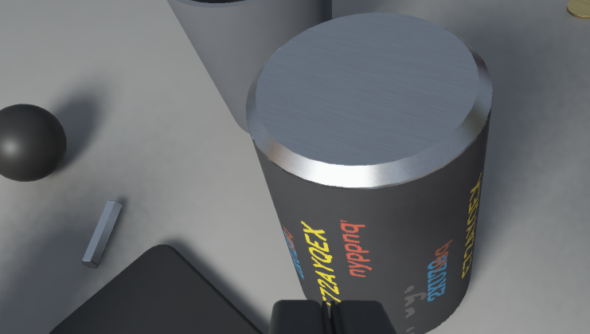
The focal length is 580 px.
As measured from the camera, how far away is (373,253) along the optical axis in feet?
0.593

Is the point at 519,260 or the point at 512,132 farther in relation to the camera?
the point at 512,132

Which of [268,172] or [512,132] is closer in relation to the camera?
[268,172]

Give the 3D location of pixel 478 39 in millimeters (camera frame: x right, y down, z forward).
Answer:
(107, -74, 342)

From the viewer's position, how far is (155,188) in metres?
0.311

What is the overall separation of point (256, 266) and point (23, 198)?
14.6 centimetres

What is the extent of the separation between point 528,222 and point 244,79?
0.145 meters

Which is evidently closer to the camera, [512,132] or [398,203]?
[398,203]

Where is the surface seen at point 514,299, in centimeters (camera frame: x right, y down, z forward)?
(8.9, 5.4, 23.9)

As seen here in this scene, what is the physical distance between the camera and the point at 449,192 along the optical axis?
0.167m

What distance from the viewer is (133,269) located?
27.0cm

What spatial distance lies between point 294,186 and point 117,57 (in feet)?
0.871

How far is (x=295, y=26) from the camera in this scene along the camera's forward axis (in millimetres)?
258

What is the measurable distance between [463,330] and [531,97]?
5.36 inches

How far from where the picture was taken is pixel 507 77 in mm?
318

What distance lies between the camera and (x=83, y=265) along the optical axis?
287mm

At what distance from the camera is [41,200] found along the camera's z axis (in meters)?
0.319
